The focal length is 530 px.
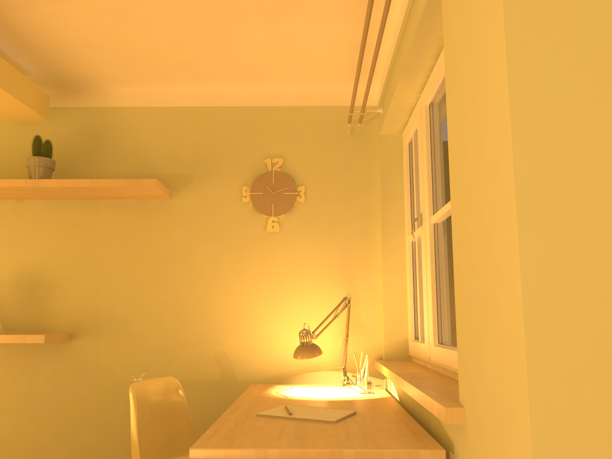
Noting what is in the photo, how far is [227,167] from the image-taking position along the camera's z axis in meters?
3.08

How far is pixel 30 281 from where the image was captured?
2988 millimetres

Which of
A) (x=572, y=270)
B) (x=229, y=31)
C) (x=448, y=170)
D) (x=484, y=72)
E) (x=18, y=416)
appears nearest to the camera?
(x=572, y=270)

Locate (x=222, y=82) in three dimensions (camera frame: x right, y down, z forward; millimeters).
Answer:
(-480, -848, 3051)

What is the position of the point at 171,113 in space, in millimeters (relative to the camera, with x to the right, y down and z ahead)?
(-795, -689, 3141)

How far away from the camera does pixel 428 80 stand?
2.32 m

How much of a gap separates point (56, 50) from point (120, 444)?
2.08 m

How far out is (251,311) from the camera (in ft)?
9.65

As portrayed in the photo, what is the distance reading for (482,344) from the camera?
1185 mm

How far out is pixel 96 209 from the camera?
3.05 m

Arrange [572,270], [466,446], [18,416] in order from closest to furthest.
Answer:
[572,270] < [466,446] < [18,416]

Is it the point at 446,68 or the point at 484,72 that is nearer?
the point at 484,72

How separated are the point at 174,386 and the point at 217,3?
175 cm

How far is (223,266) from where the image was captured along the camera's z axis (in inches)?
117

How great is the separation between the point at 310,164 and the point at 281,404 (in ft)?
4.77

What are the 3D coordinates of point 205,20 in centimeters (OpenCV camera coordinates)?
(-46, -96, 242)

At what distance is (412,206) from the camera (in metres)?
2.85

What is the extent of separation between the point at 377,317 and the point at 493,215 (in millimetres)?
1888

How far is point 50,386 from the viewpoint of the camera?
2.89m

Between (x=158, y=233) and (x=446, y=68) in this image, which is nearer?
(x=446, y=68)

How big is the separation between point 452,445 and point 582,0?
1.12 meters

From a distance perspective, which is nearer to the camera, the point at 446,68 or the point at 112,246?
the point at 446,68

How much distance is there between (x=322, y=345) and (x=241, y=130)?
52.0 inches
